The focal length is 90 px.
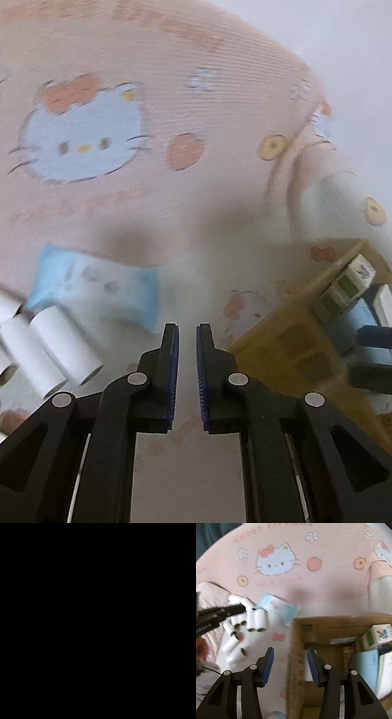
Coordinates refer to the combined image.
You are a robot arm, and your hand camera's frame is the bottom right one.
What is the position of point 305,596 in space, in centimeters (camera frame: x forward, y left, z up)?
(42.5, -5.4, 11.7)

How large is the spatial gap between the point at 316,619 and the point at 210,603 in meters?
0.575

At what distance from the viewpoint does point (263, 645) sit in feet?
1.155

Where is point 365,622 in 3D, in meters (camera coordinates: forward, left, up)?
(0.168, -0.164, 0.000)

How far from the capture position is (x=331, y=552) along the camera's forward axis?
28.5 centimetres

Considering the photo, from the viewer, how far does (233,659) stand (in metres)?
0.317

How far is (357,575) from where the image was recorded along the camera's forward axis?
31.4 cm

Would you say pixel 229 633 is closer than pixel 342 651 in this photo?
No

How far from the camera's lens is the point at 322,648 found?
1.011 feet

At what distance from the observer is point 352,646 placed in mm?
273

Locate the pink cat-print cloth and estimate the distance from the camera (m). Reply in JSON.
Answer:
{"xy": [319, 586], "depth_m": 0.395}

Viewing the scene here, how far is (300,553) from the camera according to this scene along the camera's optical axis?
313mm

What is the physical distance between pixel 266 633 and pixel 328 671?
1.123 ft

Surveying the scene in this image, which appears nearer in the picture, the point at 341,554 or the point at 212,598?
the point at 341,554

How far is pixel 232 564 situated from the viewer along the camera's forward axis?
0.320m

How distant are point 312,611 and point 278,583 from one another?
0.203 m

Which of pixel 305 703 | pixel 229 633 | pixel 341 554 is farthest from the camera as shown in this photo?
pixel 229 633

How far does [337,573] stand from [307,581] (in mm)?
143
